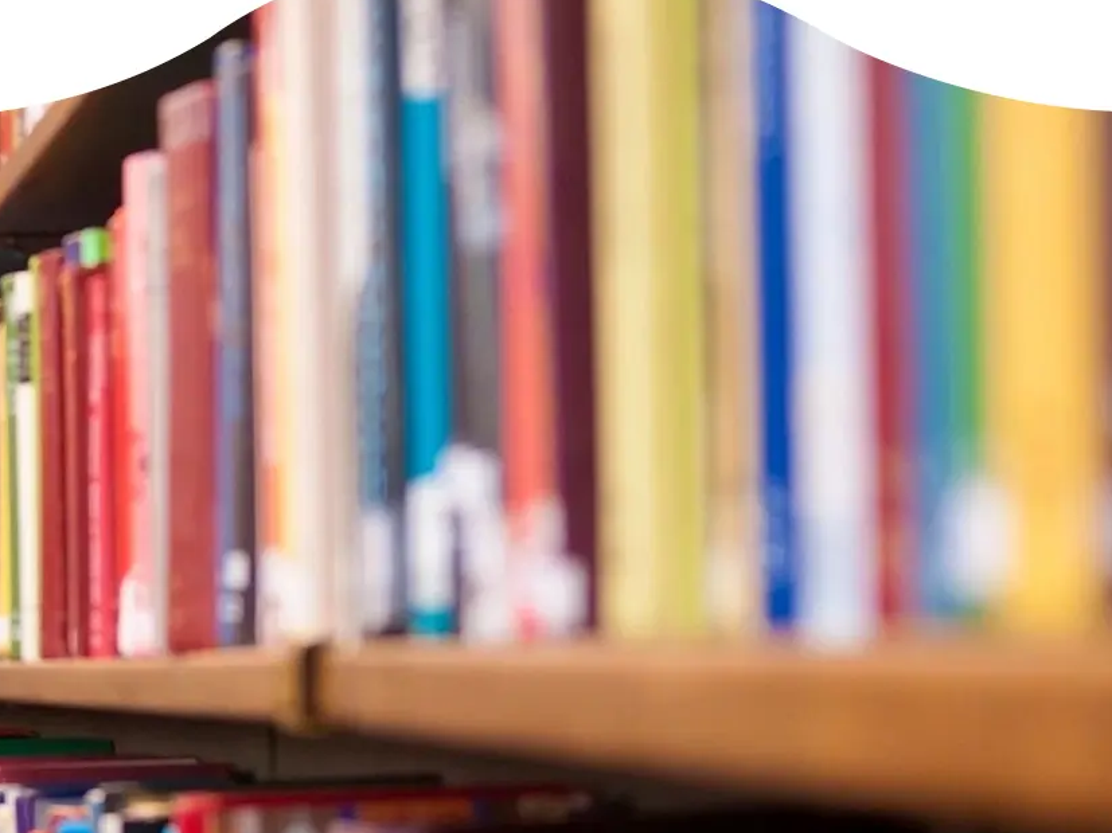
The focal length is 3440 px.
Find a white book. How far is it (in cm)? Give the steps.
Position in the image: (831, 340)
Opposite edges: (827, 35), (842, 644)
Size in the image = √((842 − 827)² + (644 − 35)²) = 609 px
Actual size ≈ 17.2 cm
Depth = focal length × actual size / size in the image = 3440 × 17.2 / 609 = 97.2 cm
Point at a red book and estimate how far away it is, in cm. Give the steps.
Position in the image: (191, 366)
Opposite edges: (191, 88), (191, 649)
Size in the image = 649 − 88 = 561 px
Actual size ≈ 25.7 cm
Depth = focal length × actual size / size in the image = 3440 × 25.7 / 561 = 157.6 cm
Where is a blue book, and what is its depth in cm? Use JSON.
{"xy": [426, 278], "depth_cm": 123.7}
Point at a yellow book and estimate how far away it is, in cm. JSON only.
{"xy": [648, 293], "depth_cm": 107.5}
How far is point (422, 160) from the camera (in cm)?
124.3
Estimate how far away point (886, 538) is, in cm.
94.3
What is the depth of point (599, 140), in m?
1.104
